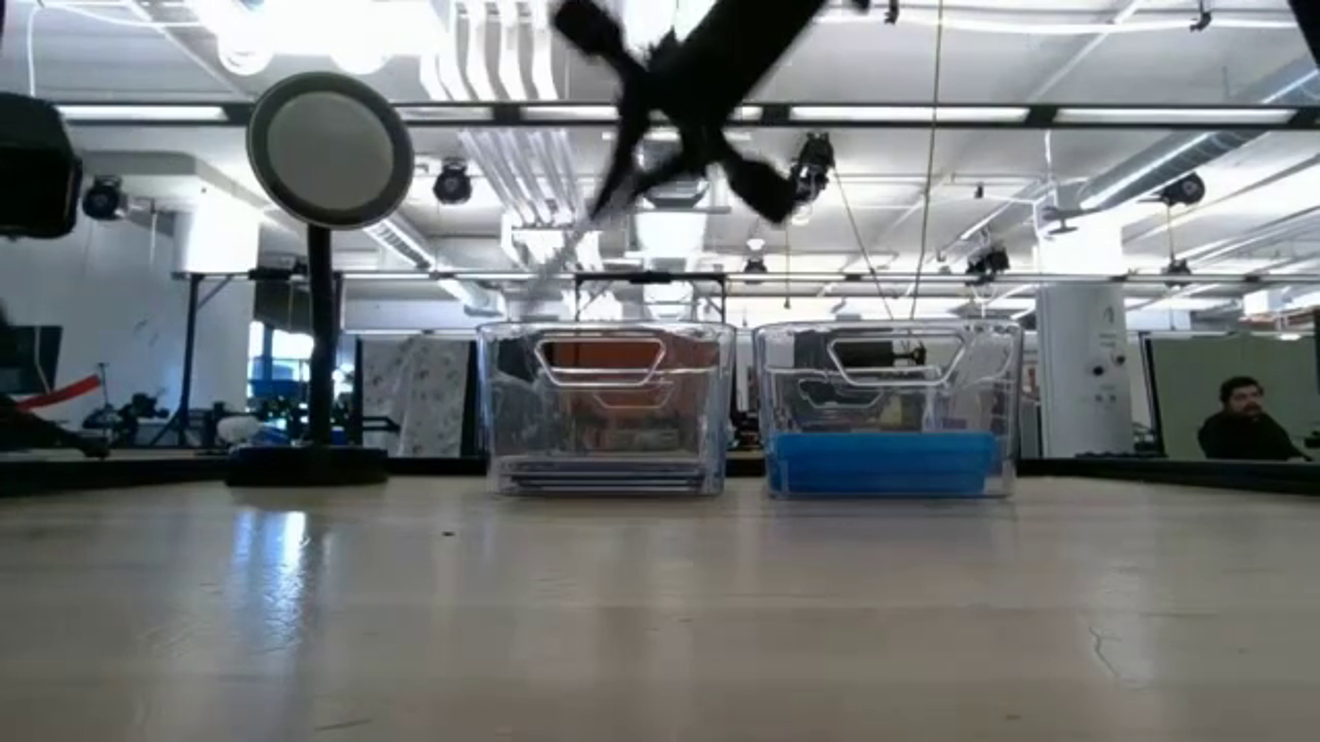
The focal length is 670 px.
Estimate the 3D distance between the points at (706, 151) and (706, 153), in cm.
0.1
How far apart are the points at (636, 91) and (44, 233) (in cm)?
28.8
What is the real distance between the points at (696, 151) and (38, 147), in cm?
30.8
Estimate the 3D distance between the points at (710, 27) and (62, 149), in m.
0.307
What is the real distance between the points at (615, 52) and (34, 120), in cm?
27.2
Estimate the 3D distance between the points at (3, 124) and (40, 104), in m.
0.024
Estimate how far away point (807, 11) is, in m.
0.390
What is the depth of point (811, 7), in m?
0.390
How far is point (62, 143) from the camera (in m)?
0.263
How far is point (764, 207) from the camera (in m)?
0.417
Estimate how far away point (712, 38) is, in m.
0.382
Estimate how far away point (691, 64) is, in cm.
38.6
